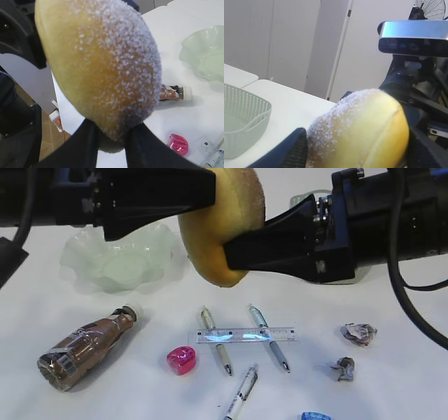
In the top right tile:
Which way should you move, and how far in each direction, so you point directly at the bread at pixel [361, 141], in centimetres?

right 0.2 centimetres / up 1.6 centimetres

